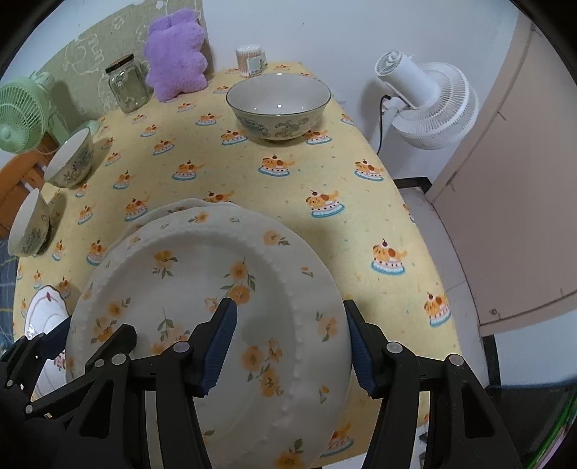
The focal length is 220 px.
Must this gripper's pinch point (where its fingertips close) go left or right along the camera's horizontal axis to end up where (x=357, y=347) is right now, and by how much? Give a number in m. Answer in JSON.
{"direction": "right", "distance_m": 0.030}

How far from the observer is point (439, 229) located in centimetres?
104.0

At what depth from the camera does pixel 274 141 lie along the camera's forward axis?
10.78 inches

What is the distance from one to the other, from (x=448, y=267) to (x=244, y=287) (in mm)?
1204

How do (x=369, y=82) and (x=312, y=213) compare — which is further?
(x=369, y=82)

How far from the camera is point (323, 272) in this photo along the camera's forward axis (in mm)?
116

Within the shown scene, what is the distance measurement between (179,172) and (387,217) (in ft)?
0.852

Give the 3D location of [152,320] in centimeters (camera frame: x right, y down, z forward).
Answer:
(-10.1, 5.5, 13.8)

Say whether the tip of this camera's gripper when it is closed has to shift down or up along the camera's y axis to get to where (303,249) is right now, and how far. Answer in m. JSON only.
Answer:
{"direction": "up", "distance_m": 0.035}

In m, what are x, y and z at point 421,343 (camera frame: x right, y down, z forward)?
(0.128, 0.092, 0.169)

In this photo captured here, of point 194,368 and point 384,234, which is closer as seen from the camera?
point 194,368

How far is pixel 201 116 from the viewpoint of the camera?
1.010 feet

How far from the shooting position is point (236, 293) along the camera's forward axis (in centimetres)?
14.0

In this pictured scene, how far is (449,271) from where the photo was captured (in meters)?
0.941

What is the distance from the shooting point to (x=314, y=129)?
0.287m

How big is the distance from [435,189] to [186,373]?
136.4cm

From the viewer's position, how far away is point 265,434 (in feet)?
0.237

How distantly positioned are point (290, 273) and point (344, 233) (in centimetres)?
11.7

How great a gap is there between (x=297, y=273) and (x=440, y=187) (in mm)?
1264

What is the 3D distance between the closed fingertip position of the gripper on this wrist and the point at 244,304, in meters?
0.028

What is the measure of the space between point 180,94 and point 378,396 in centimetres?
55.4

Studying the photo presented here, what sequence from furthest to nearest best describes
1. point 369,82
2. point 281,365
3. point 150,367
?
1. point 369,82
2. point 281,365
3. point 150,367

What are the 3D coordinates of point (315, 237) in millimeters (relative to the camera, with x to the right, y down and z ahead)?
(28, -9, 214)

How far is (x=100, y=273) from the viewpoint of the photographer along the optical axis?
0.131m

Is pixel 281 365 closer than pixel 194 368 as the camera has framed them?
No

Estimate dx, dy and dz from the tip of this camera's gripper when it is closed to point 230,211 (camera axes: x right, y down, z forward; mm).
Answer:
(-40, -61, 19)

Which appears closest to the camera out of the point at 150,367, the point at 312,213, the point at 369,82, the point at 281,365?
the point at 150,367
